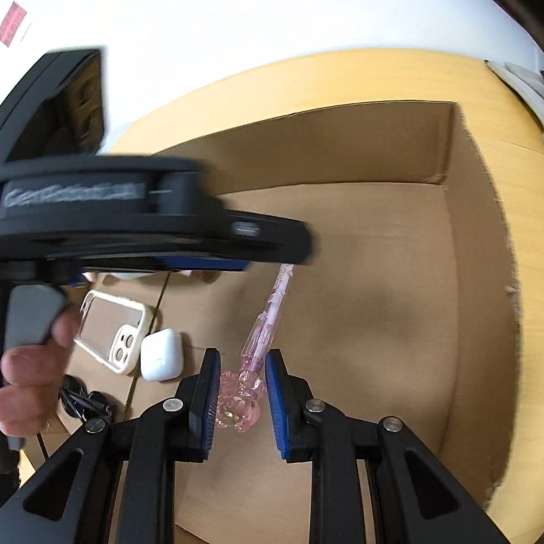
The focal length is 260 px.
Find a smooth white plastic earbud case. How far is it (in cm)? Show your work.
Location: (161, 355)
Opposite edges: (162, 329), (162, 381)
Apparent span = 381 - 329 = 52 px
Actual span ≈ 4.3 cm
Distance from the camera = focal length · actual span / apparent span = 260 · 4.3 / 52 = 21.5 cm
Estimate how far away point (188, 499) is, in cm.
15.4
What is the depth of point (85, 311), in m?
0.31
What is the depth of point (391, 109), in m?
0.12
